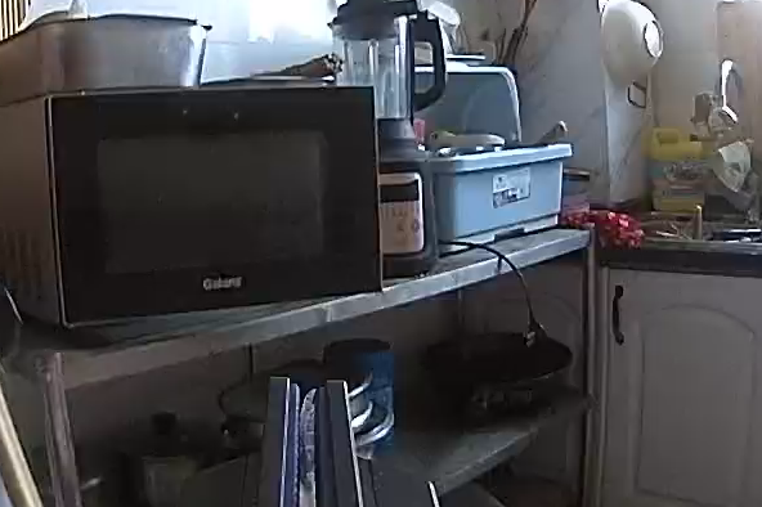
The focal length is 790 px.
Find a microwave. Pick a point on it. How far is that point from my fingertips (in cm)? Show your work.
Where the fingertips would meet: at (310, 429), depth: about 12.9 cm
Microwave: at (200, 197), depth: about 88.7 cm
Ahead = object depth - fingertip depth = 88.7 - 12.9 = 75.8 cm
Right of the fingertips: about -11.8 cm
Down from the fingertips: about -5.2 cm
Straight-line distance = sqrt(ahead^2 + right^2 + down^2) = sqrt(75.8^2 + (-11.8)^2 + (-5.2)^2) = 76.9 cm
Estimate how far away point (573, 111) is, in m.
1.844
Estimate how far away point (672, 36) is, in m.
1.894
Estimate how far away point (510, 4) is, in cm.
184.0
